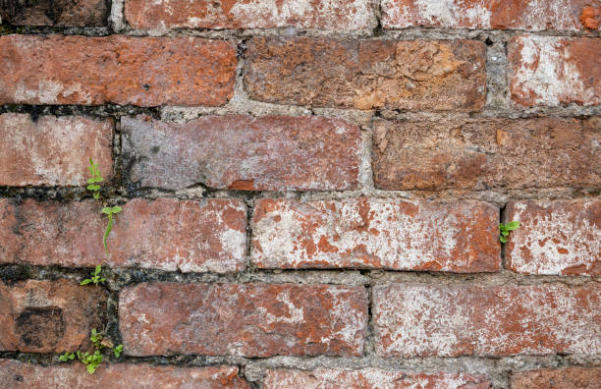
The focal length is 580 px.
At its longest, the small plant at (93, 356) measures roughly 6 centimeters.
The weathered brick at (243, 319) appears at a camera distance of 52 centimeters.
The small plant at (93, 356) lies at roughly 52 centimeters from the camera.
